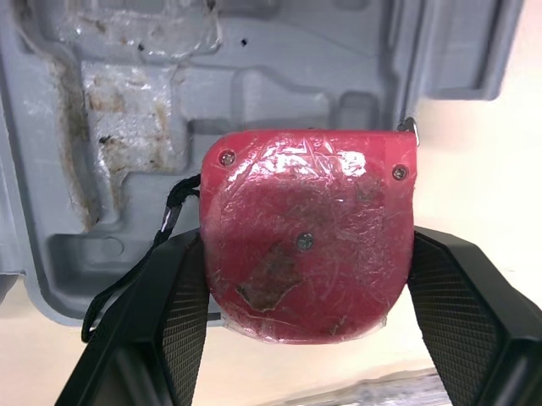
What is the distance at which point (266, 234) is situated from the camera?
0.279 feet

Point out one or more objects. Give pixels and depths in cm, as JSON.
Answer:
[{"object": "red tape measure", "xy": [306, 245], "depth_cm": 8.5}]

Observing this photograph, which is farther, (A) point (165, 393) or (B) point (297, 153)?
(B) point (297, 153)

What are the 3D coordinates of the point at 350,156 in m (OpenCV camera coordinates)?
(0.020, -0.012, 0.085)

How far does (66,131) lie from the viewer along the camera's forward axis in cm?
9.7

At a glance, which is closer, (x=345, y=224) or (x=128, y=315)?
(x=128, y=315)

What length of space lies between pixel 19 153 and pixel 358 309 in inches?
4.19

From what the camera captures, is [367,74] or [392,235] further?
[367,74]

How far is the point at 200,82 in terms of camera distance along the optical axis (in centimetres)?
10.7

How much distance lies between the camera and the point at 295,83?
11.0 centimetres

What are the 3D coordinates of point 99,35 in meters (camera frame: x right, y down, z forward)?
(-0.052, -0.051, 0.099)

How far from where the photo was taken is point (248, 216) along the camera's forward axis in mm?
85

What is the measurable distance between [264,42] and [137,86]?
1.68 inches

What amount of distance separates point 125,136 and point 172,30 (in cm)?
3.6

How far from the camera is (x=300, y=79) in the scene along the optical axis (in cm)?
11.0

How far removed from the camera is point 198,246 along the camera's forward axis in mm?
86

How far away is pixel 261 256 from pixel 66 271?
0.240 ft

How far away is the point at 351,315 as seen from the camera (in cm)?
8.7
